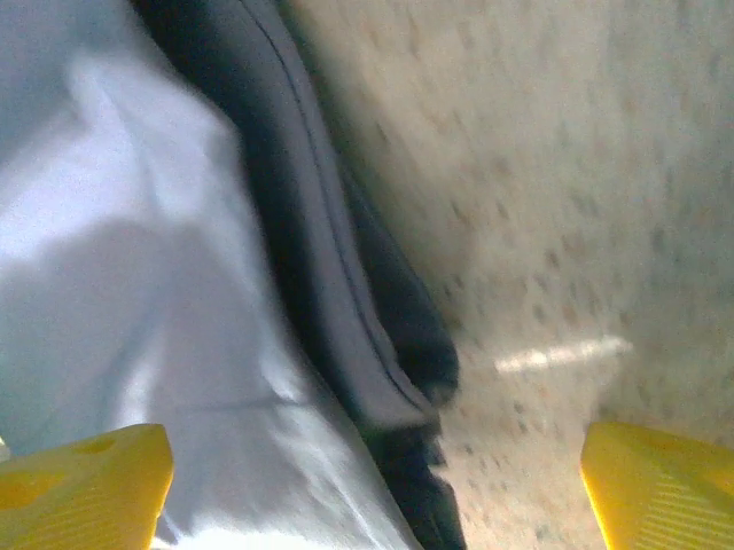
Query: Find the distance between the point at (231, 163) and the point at (216, 488). I need it in centimeters. Round it. Answer in JSON.
Result: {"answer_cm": 11}
Query: Depth to the point at (498, 496), please. I need it in centimeters. Round it. Answer in JSON.
Result: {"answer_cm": 12}
Query: which is deeper the point at (396, 523) or the point at (216, 488)
Answer in JSON.
Result: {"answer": "point at (216, 488)"}
Query: Work out how far the point at (498, 496) is from the point at (396, 523). I need it in centimeters. Round it. Answer in JSON.
Result: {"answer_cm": 3}
